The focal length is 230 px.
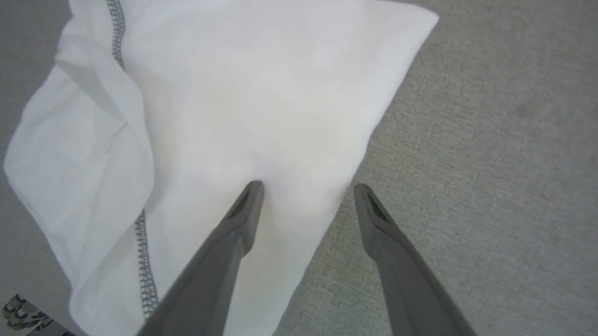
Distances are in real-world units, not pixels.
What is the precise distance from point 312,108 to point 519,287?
0.446ft

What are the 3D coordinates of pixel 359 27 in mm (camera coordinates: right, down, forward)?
(35, -80, 131)

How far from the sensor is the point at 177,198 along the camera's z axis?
128 millimetres

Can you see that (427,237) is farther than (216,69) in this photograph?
No

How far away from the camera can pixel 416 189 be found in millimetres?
114

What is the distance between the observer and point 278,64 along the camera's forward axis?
131 mm

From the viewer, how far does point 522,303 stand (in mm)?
106

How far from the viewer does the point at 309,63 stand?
0.428 feet

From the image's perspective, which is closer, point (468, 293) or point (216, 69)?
point (468, 293)

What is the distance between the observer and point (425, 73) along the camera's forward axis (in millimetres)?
120

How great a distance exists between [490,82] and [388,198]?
0.271ft

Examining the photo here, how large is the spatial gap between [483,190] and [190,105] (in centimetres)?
16.4

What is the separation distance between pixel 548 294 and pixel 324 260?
11.1 centimetres

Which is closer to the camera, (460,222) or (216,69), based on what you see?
(460,222)

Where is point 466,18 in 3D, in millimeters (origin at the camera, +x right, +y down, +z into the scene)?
(93, -82, 123)

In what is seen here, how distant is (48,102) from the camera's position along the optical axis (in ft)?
0.45

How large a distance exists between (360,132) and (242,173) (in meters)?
0.07

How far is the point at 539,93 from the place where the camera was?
11.6cm

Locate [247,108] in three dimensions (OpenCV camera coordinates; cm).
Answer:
(-2.9, -3.3, 13.1)

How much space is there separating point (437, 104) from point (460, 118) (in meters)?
0.01

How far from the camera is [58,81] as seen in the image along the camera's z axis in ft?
0.46
